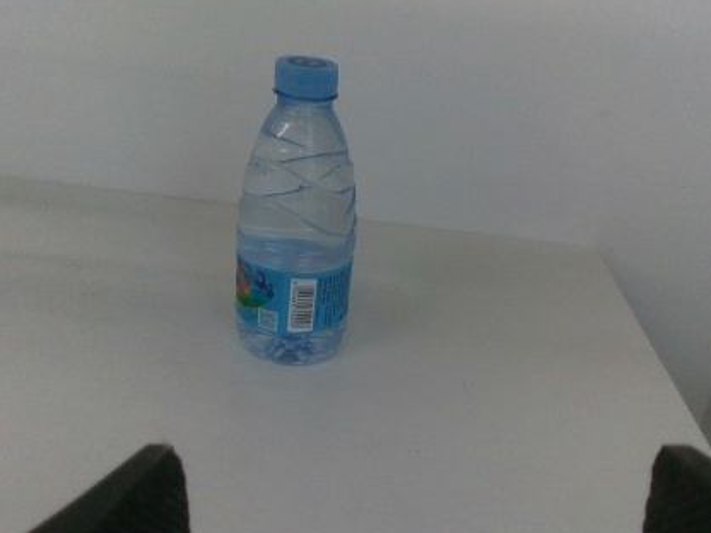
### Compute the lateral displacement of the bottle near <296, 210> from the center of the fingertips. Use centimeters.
5.2 centimeters left.

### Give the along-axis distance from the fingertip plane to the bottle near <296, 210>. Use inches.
11.9 inches.

